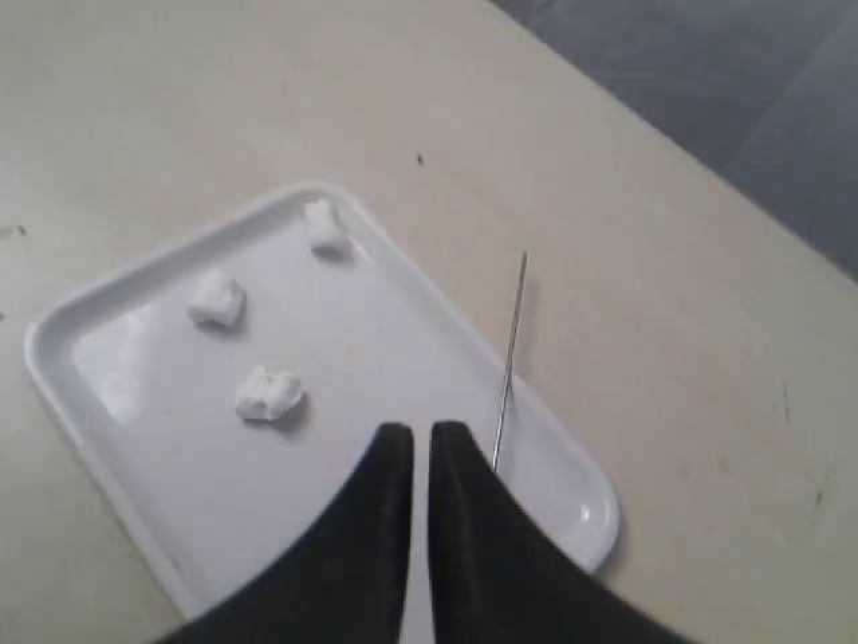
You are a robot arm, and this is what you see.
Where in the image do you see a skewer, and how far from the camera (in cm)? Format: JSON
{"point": [512, 334], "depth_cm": 39.0}

